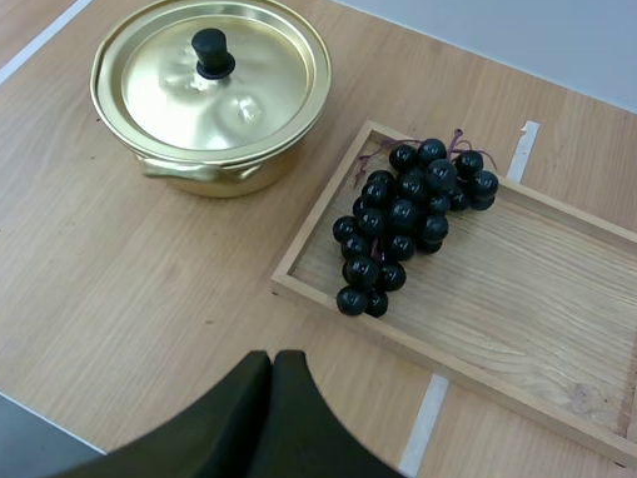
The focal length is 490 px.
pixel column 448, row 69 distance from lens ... 46 cm.
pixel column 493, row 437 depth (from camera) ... 31 cm.
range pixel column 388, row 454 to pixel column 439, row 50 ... 37 cm.
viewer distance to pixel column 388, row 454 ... 31 cm.
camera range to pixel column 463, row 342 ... 33 cm.
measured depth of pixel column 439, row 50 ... 47 cm.
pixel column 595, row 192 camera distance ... 40 cm.
